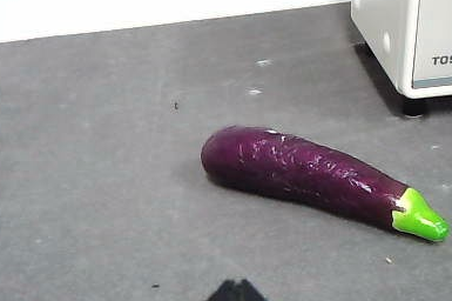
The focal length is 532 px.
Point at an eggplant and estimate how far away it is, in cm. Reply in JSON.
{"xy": [320, 180], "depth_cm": 33.1}
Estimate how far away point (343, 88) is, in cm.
50.1
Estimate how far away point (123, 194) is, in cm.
38.9
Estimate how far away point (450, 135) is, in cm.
40.7
